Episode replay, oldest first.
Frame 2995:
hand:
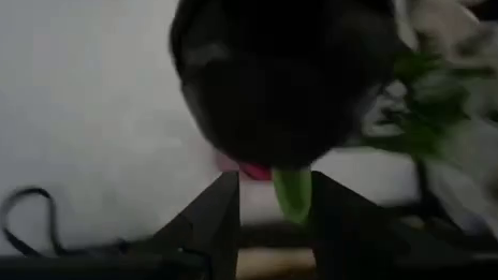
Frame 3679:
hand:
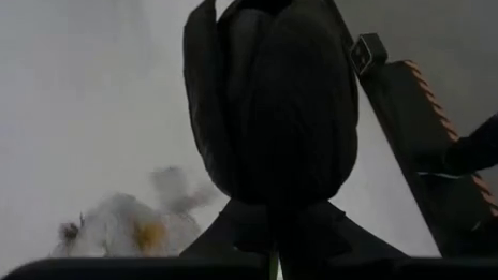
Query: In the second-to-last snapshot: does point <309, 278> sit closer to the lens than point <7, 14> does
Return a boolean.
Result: false
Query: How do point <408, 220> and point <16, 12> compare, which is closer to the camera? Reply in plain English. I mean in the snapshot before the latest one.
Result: Point <16, 12> is closer to the camera.
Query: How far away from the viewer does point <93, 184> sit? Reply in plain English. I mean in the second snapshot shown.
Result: Its depth is about 432 millimetres.
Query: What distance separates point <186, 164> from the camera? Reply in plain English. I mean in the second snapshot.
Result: Looks like 449 millimetres.
